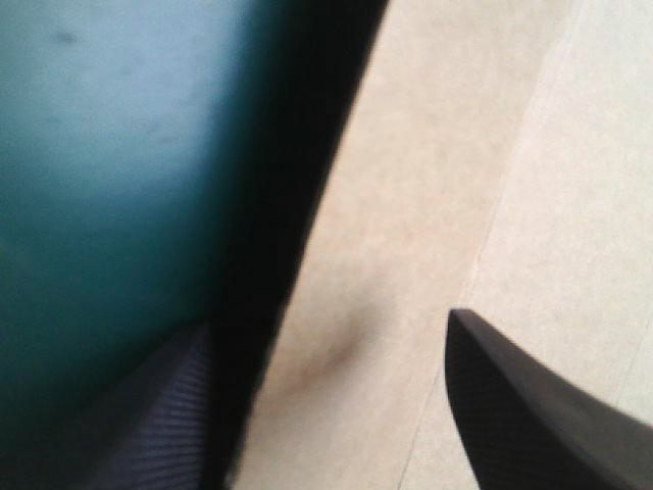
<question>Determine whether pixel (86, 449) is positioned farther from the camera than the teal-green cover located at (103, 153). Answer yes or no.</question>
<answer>no</answer>
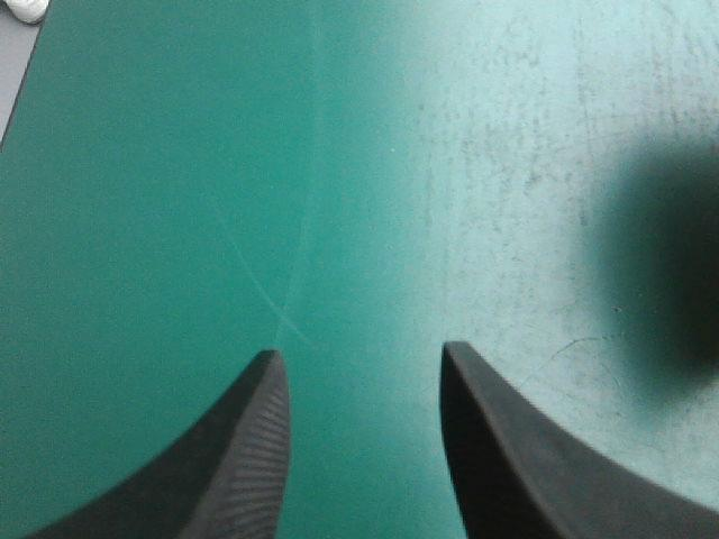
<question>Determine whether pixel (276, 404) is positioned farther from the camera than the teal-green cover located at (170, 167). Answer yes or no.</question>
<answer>no</answer>
